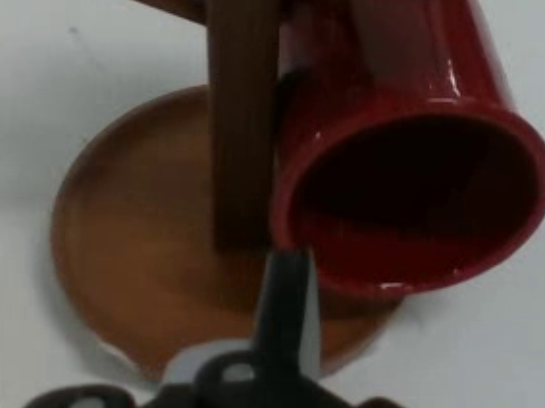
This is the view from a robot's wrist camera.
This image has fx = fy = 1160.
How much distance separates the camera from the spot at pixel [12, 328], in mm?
446 millimeters
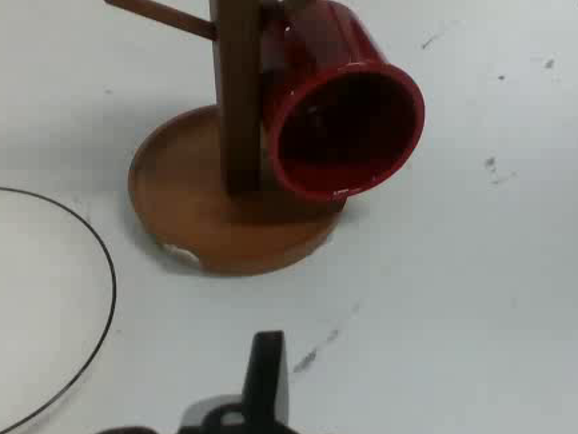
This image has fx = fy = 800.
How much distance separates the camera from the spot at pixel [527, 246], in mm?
534 millimeters
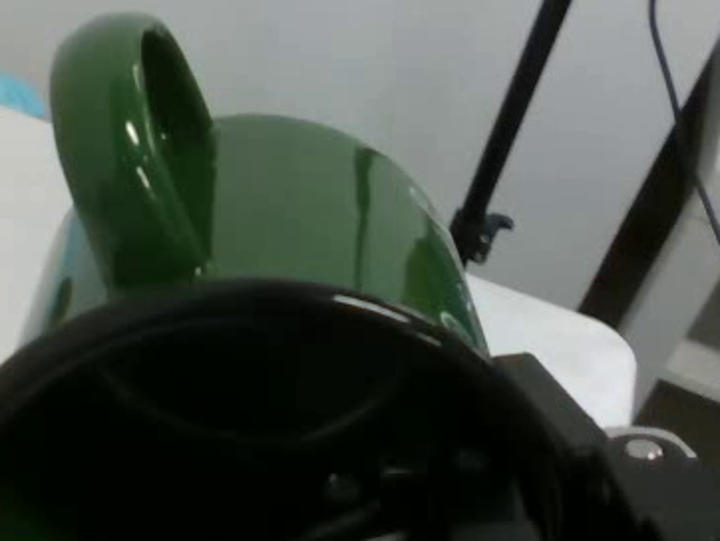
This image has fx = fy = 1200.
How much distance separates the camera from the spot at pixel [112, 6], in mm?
1093 millimeters
